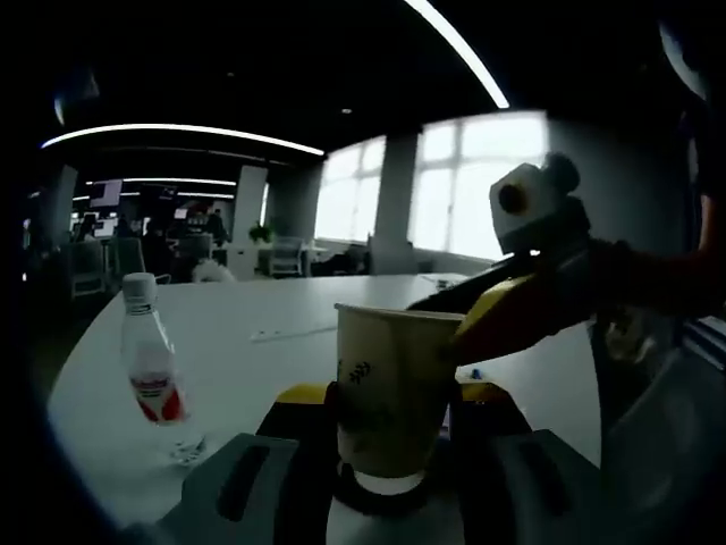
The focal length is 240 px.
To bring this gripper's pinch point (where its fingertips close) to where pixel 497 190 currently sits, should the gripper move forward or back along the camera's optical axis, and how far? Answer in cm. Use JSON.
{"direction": "forward", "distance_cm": 4.5}

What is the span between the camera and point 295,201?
5.113 m

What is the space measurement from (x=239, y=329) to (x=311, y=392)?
0.454 meters

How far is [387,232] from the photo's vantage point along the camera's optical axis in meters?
3.331

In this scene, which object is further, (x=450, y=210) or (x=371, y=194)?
(x=371, y=194)

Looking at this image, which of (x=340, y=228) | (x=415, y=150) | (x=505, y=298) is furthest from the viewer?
(x=340, y=228)

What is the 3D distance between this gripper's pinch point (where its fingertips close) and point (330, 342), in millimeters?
372

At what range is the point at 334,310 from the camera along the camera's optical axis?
0.685 metres

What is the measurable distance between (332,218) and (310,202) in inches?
38.09

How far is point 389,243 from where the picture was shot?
175.1 centimetres

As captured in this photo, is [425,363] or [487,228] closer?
[425,363]

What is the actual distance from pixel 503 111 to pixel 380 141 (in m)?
1.972

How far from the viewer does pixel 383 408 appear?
9.0 cm

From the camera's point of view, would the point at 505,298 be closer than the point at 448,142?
Yes

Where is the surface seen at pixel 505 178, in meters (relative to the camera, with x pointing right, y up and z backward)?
(0.092, 0.078, -0.160)

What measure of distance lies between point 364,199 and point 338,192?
732 mm

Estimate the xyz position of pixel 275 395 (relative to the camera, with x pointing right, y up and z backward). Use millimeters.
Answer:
(-148, -154, -269)

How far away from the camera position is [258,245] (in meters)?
2.927

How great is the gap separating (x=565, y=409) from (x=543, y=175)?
0.349 metres

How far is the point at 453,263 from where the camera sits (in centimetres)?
269.5

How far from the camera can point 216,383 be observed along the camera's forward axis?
0.833 ft

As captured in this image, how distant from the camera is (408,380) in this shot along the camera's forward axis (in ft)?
0.289

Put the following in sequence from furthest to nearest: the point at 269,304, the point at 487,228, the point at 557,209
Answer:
the point at 487,228 > the point at 269,304 > the point at 557,209

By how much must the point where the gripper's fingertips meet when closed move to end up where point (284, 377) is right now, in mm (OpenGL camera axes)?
(-151, -96, -192)

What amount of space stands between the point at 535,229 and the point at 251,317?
0.597 meters

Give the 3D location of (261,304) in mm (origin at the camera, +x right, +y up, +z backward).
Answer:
(-362, -74, -629)

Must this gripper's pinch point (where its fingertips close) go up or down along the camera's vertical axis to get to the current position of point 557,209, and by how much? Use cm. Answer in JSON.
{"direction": "up", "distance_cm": 9.8}
